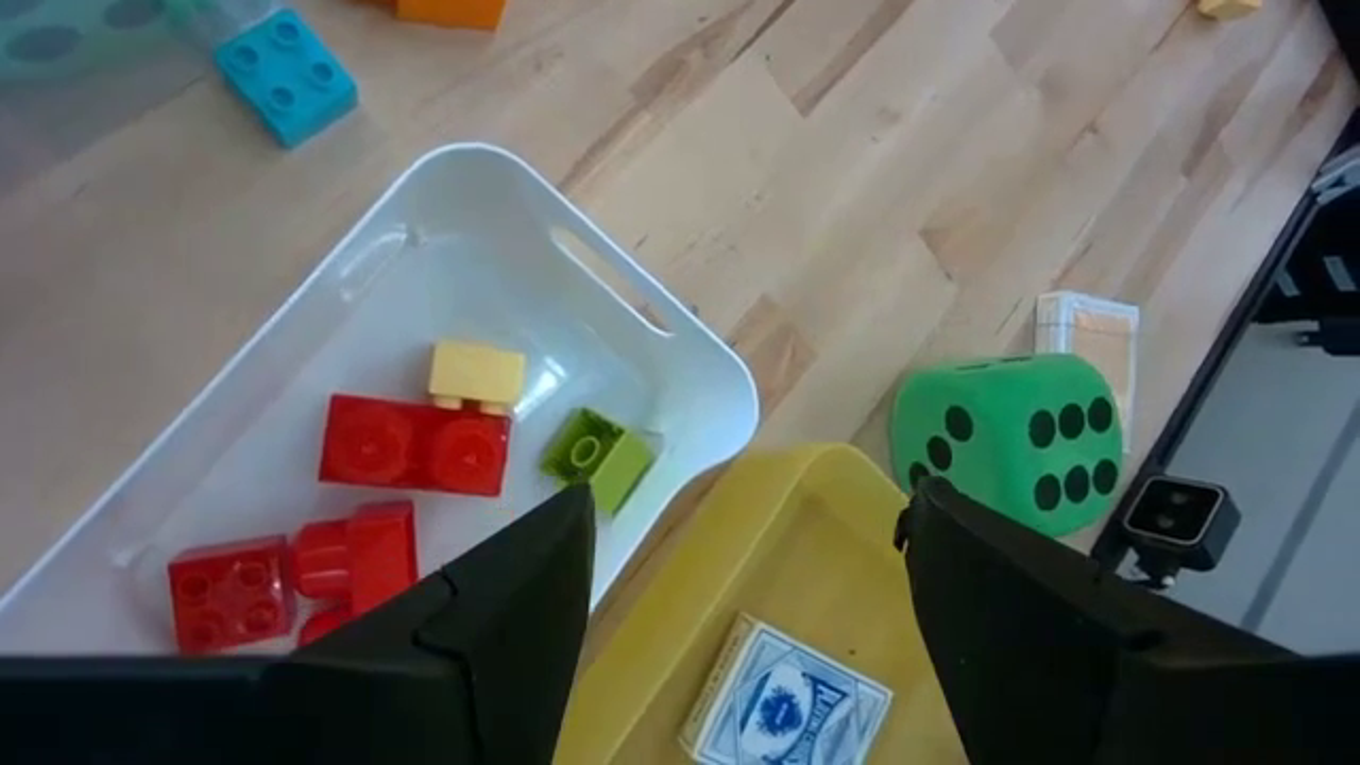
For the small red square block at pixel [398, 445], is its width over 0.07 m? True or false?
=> false
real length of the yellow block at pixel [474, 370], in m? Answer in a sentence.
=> Judging from the image, the yellow block at pixel [474, 370] is about 0.032 m long.
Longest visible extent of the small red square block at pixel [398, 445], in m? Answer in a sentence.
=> The physical length of the small red square block at pixel [398, 445] comes to roughly 0.061 m.
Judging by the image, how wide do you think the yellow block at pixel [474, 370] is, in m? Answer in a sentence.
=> The yellow block at pixel [474, 370] measures 0.020 m across.
